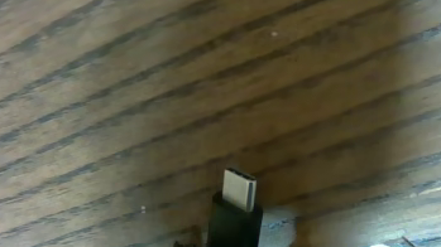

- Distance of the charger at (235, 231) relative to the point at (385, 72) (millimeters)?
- roughly 45 millimeters
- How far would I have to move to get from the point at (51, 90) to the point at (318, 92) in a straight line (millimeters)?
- roughly 57 millimeters
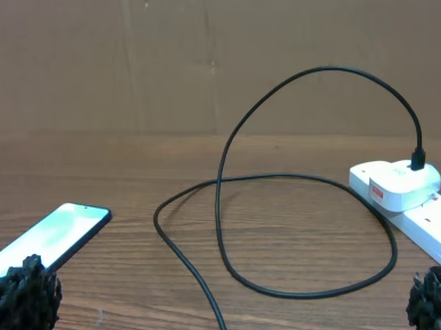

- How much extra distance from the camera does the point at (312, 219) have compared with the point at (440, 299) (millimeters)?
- roughly 327 millimeters
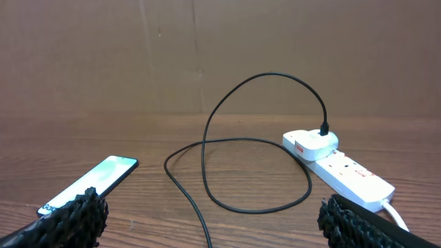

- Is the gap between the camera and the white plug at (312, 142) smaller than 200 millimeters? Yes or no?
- no
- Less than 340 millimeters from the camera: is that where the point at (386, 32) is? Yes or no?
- no
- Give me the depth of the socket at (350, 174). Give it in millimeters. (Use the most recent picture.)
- roughly 338 millimeters
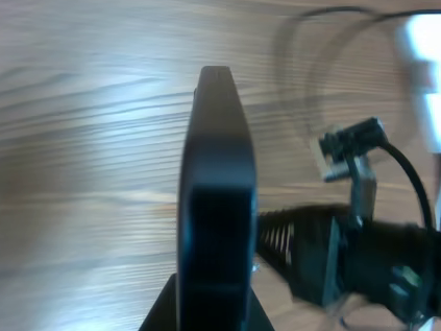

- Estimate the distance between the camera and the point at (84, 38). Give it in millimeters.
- roughly 321 millimeters
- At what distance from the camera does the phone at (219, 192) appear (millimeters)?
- roughly 52 millimeters
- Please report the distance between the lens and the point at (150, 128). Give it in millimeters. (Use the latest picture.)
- roughly 356 millimeters
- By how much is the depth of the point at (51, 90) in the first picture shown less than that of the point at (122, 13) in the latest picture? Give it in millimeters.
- 241 millimeters
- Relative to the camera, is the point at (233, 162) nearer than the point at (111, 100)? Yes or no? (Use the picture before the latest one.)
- yes
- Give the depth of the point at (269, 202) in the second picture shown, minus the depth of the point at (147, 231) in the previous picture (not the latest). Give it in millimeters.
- 148 millimeters
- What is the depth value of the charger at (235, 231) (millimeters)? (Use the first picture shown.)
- roughly 87 millimeters
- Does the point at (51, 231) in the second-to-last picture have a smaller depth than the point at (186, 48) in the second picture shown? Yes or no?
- yes
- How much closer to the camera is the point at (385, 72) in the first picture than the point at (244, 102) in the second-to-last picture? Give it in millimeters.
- 544 millimeters
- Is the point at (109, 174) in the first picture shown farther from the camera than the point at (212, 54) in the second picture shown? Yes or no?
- no
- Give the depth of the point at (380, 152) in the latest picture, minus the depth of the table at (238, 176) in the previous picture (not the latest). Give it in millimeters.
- 105 millimeters
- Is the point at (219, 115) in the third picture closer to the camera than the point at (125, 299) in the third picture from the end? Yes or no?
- no
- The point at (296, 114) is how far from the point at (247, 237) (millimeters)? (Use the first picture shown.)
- roughly 28 millimeters
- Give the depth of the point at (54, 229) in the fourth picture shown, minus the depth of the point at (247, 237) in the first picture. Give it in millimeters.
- 239 millimeters
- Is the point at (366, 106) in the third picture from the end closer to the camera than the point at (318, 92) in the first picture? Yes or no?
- no
